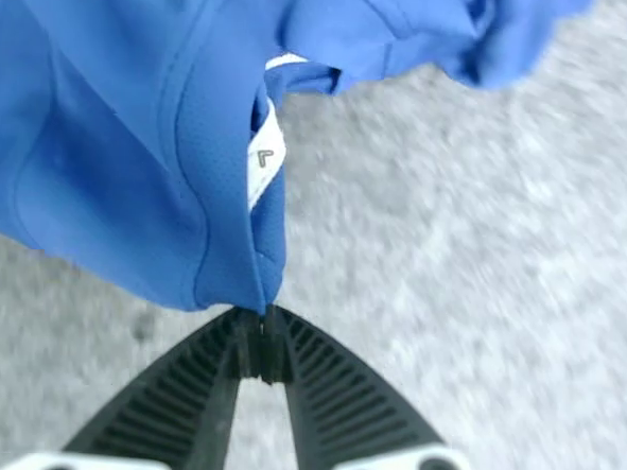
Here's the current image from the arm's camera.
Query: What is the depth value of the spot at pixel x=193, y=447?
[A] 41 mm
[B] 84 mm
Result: [B]
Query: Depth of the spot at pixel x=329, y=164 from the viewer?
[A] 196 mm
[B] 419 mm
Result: [A]
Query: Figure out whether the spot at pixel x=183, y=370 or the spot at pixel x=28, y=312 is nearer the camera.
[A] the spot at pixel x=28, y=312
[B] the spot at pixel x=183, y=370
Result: [B]
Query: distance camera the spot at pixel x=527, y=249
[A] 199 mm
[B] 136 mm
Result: [A]
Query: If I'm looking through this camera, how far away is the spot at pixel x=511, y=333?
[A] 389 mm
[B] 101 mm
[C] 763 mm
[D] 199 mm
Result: [D]
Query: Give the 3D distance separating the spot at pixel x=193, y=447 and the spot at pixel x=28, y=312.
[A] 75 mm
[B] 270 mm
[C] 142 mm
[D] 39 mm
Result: [C]
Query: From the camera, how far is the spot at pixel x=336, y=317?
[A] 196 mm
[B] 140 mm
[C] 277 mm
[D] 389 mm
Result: [A]
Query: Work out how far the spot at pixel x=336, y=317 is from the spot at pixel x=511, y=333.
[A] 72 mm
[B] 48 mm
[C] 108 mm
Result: [A]
